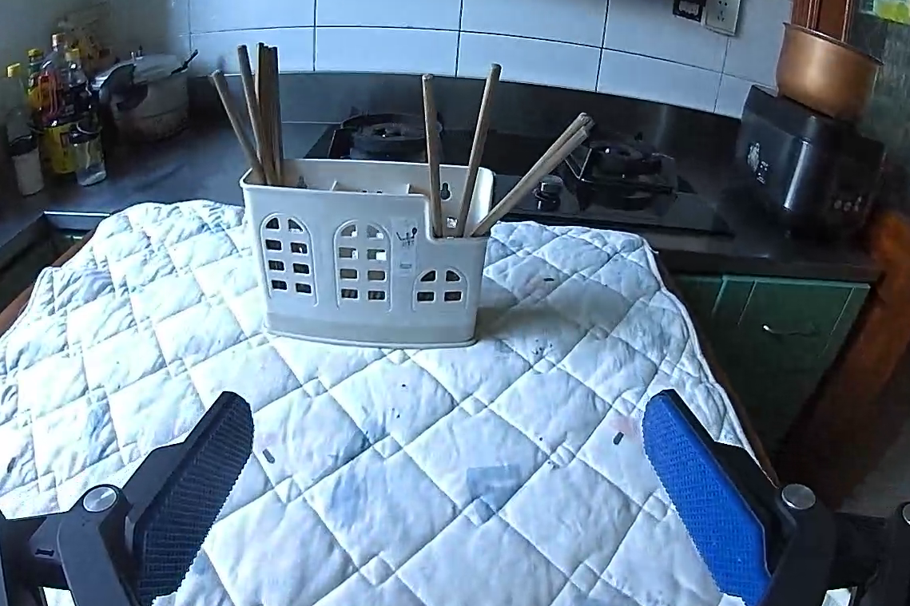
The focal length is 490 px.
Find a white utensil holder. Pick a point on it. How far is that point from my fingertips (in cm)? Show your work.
Where the fingertips would meet: at (447, 395), depth ≈ 12.9 cm
White utensil holder: at (355, 268), depth ≈ 38.2 cm
Forward = object depth − fingertip depth = 38.2 − 12.9 = 25.3 cm
Right of the fingertips ≈ -7.0 cm
Down from the fingertips ≈ -3.0 cm
Total distance = √(forward² + right² + down²) = √(25.3² + (-7.0)² + (-3.0)²) = 26.4 cm
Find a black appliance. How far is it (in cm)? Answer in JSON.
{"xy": [812, 168], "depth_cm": 67.7}
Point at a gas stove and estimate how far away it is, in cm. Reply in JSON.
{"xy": [612, 182], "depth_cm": 84.0}
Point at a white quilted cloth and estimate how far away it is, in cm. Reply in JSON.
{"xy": [447, 549], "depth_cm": 26.1}
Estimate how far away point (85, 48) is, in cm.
90.0
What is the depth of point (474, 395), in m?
0.380
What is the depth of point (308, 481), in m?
0.296
